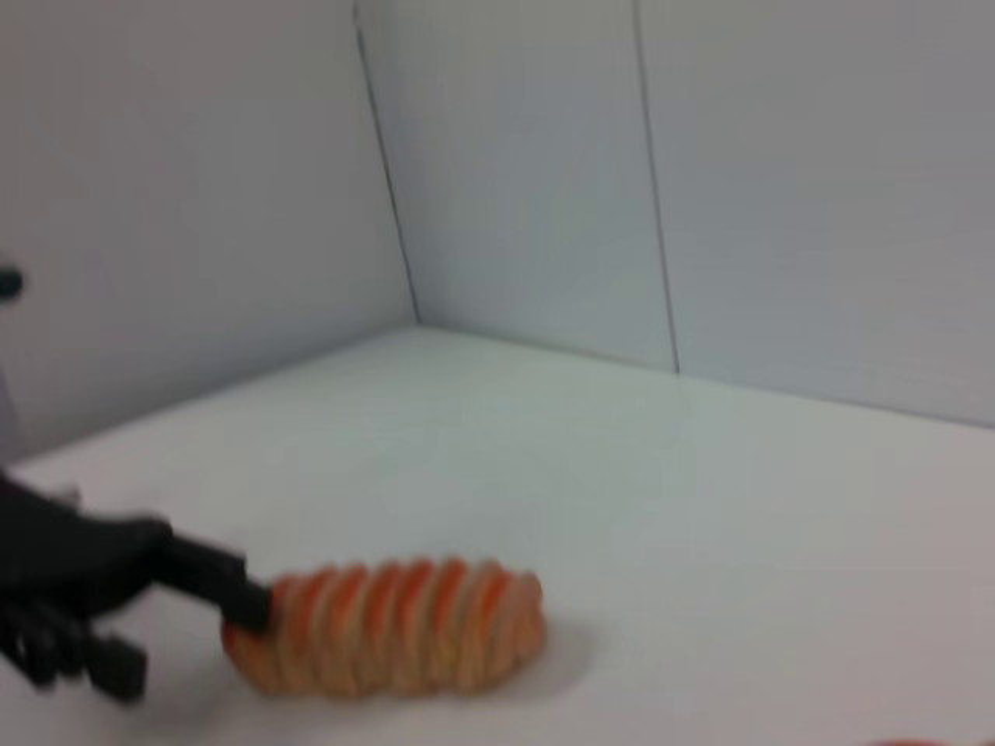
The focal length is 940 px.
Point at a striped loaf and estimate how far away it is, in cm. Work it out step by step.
Pixel: (415, 628)
Edge pixels: (222, 635), (544, 622)
Apparent span = √((544 - 222)² + (635 - 622)²) = 322 px
Real span ≈ 14.4 cm
Distance = focal length · real span / apparent span = 940 · 14.4 / 322 = 42.0 cm
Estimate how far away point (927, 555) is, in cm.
42.4
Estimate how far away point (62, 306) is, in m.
0.872
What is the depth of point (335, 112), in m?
0.992
